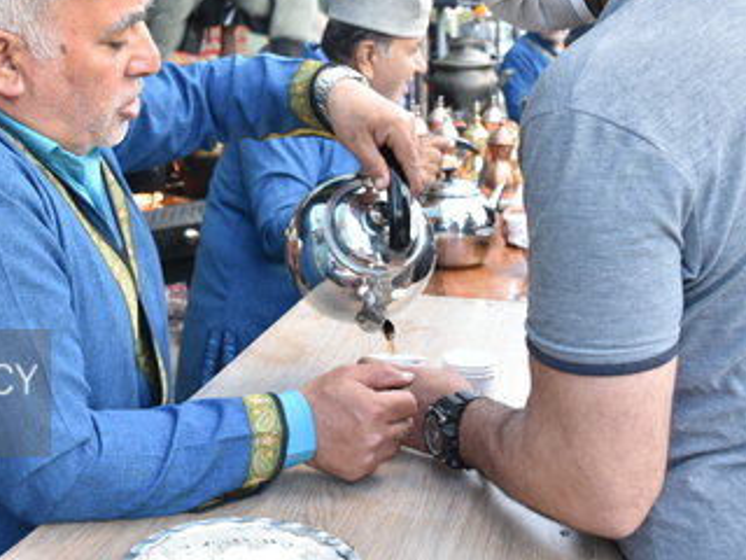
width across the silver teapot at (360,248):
0.16 m
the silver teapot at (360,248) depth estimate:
1.21 m
